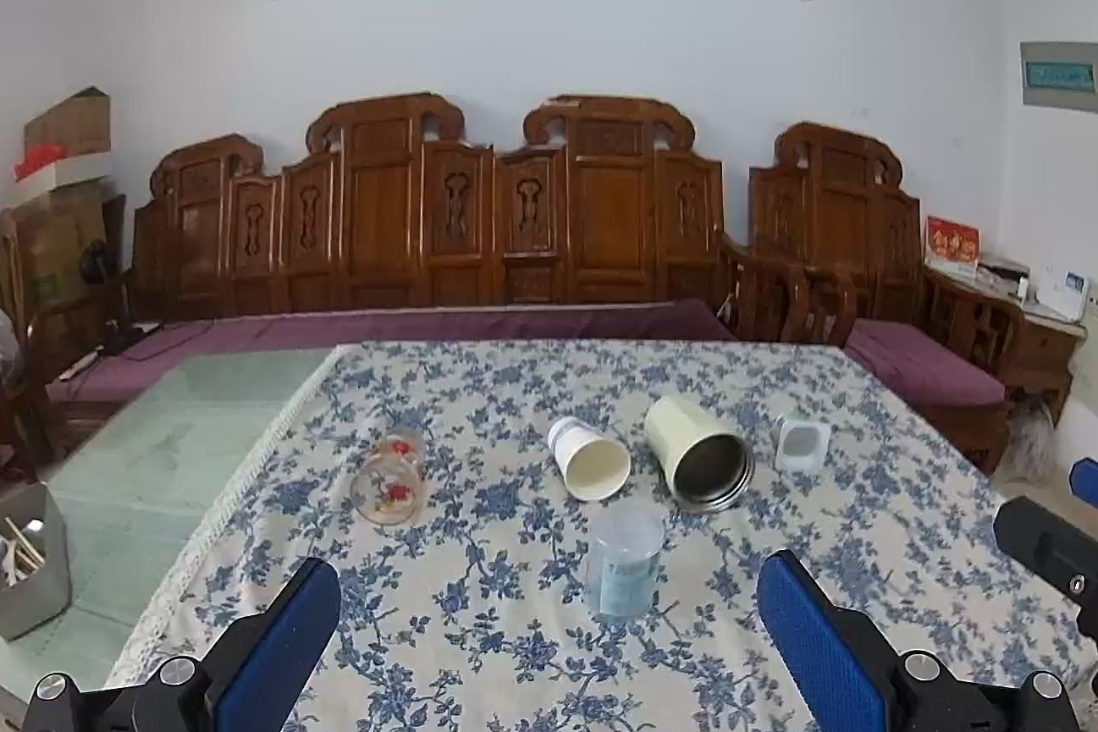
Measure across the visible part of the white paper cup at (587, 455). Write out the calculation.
Physical size ≈ 6.6 cm
Opposite edges: (568, 490), (600, 433)
Apparent size = sqrt((600 - 568)^2 + (490 - 433)^2) = 65 px
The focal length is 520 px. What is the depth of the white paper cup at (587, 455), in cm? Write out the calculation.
Distance from the camera = focal length * physical size / apparent size = 520 * 6.6 / 65 = 52.8 cm
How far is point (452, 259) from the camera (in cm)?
149.5
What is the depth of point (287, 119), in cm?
137.9
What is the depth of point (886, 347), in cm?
122.7
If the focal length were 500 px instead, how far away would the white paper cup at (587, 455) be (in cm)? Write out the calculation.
Distance from the camera = focal length * physical size / apparent size = 500 * 6.6 / 65 = 50.8 cm
